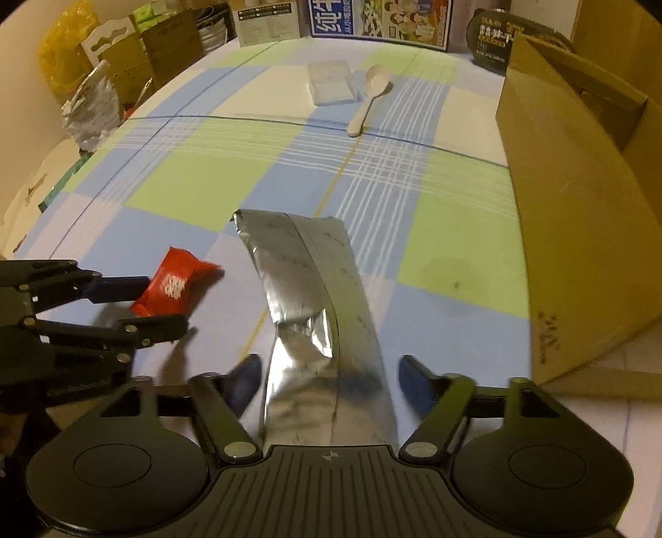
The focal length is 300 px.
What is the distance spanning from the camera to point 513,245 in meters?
0.222

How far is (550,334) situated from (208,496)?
0.192 m

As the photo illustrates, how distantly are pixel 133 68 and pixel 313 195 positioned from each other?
1.163 metres

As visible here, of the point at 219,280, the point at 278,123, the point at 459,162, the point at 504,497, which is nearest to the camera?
the point at 504,497

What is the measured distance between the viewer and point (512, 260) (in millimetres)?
215

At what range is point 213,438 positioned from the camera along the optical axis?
6.0 cm

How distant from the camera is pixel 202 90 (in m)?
0.399

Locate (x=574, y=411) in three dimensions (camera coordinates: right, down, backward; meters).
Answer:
(0.169, 0.086, -0.152)

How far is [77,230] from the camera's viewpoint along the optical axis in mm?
268

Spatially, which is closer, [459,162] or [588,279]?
[588,279]

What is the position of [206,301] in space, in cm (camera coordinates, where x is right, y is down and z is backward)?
(-8.9, 1.1, -21.2)

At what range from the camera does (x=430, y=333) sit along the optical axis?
7.55 inches

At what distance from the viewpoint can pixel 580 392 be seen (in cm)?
14.5

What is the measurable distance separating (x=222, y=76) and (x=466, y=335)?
0.531 meters

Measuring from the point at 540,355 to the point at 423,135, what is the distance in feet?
0.816

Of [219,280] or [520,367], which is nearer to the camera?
[520,367]

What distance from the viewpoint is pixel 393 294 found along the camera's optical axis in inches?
8.17
